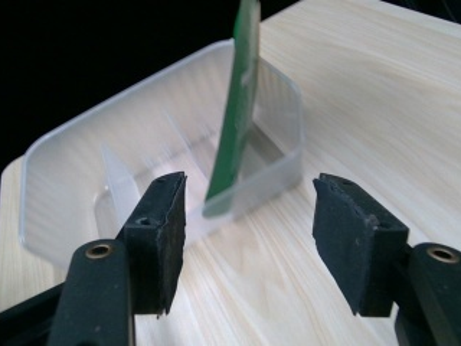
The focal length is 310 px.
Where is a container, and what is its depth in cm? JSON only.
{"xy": [144, 136], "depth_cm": 34.6}
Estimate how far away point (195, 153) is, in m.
0.363
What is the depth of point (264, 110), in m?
0.324
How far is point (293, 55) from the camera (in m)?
0.431
